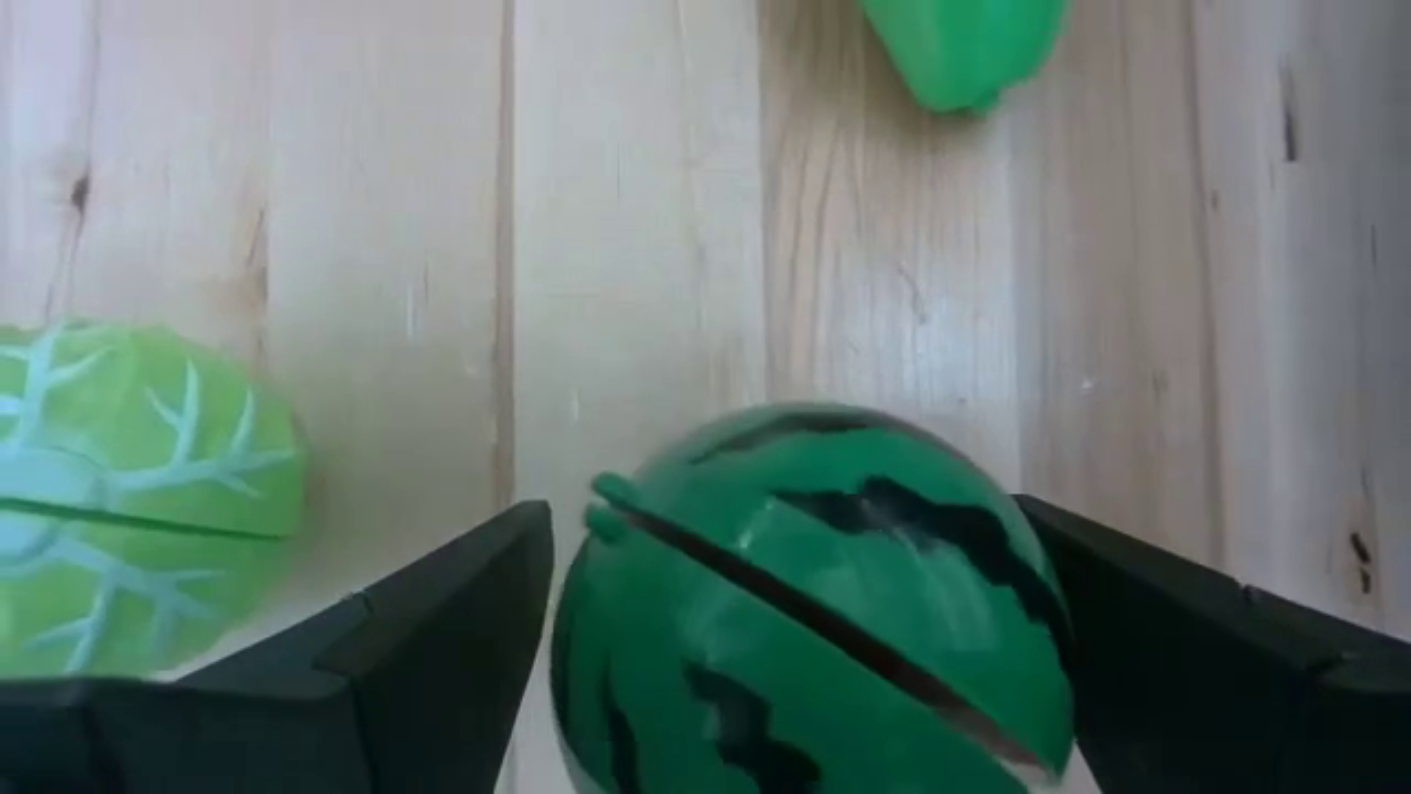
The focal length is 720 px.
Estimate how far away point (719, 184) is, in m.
0.123
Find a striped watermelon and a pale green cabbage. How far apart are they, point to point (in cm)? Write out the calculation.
Striped watermelon: pixel (805, 607), depth ≈ 6.4 cm
Pale green cabbage: pixel (111, 497), depth ≈ 8.2 cm
Difference across the image ≈ 7.8 cm
Depth difference = 8.2 - 6.4 = 1.8 cm
Straight-line distance = √(difference across the image² + depth difference²) = √(7.8² + 1.8²) = 8.0 cm
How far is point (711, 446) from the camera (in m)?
0.077
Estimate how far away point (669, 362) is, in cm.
12.1
